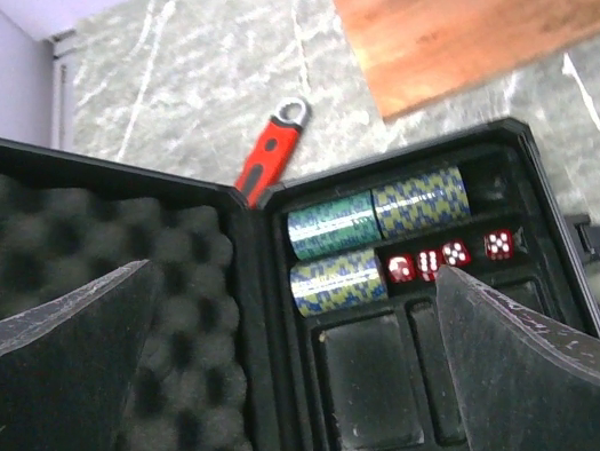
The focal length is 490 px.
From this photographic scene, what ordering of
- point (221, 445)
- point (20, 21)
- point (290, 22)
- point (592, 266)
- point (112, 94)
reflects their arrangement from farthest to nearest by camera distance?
point (20, 21) > point (112, 94) > point (290, 22) > point (592, 266) > point (221, 445)

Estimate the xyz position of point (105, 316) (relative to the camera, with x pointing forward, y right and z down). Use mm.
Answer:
(117, -45, 21)

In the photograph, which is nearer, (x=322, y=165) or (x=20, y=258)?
(x=20, y=258)

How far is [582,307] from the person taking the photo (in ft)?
1.000

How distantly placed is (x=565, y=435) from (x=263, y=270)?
309 millimetres

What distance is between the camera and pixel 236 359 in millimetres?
361

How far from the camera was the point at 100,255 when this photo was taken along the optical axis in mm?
325

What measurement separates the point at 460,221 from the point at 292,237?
12.8 centimetres

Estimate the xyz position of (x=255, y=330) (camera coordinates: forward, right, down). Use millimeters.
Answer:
(361, -32, 76)

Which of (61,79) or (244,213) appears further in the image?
(61,79)

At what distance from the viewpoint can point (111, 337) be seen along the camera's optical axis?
0.120 meters

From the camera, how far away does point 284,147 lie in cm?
45.3

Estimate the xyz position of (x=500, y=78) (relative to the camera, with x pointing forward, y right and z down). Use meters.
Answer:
(0.421, 0.174, -0.128)

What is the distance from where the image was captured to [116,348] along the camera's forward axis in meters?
0.123

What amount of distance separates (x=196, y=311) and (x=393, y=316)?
0.483 feet

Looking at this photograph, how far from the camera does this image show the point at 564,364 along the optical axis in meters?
0.075

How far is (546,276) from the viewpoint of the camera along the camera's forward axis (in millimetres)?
330

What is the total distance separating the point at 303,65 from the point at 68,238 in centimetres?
28.6

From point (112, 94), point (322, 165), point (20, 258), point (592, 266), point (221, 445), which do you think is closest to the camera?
point (20, 258)

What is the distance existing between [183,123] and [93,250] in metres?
0.232

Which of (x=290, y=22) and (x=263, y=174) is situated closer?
(x=263, y=174)

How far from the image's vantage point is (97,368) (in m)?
0.113

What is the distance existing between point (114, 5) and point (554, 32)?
0.508 meters
